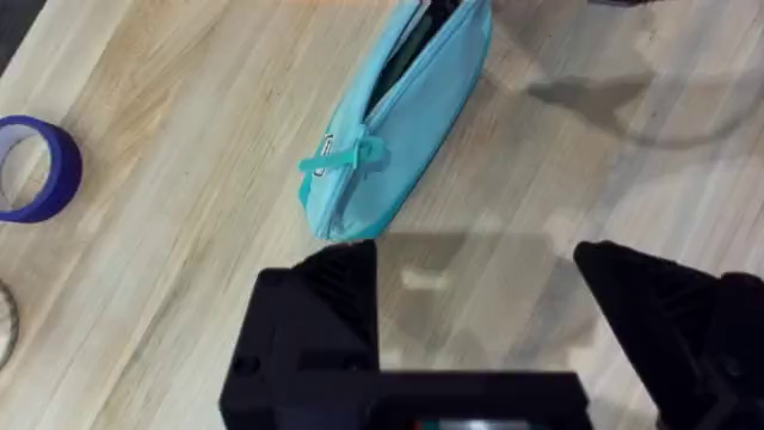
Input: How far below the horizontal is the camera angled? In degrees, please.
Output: 80°
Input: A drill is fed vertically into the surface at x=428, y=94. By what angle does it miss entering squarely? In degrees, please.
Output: 71°
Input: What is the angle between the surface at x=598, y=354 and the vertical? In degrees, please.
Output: 90°
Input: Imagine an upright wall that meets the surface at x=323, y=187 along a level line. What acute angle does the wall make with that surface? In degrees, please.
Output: 32°
